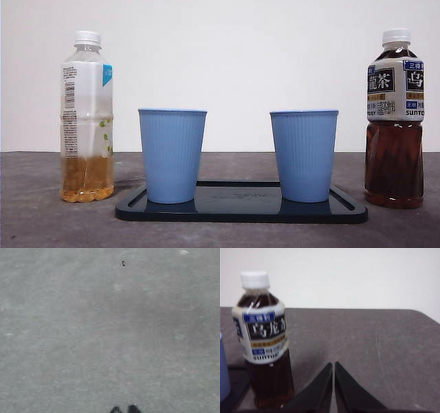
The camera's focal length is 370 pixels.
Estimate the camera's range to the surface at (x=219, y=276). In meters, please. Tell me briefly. 0.394 metres, roughly.
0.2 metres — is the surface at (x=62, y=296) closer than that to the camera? No.
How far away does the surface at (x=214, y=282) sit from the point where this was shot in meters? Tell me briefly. 0.386 metres, roughly.
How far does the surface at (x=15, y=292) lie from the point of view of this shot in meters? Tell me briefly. Close to 0.433 metres.
